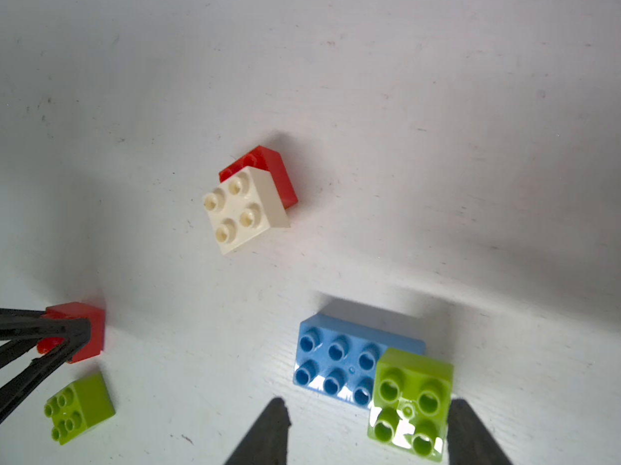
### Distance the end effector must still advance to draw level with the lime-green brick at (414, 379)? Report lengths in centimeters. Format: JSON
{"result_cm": 3.5}

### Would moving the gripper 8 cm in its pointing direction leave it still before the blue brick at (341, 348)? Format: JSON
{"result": false}

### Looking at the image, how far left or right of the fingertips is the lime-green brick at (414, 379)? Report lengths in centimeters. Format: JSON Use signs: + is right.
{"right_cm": 2.2}

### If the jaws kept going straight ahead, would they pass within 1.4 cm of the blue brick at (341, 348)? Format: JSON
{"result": false}

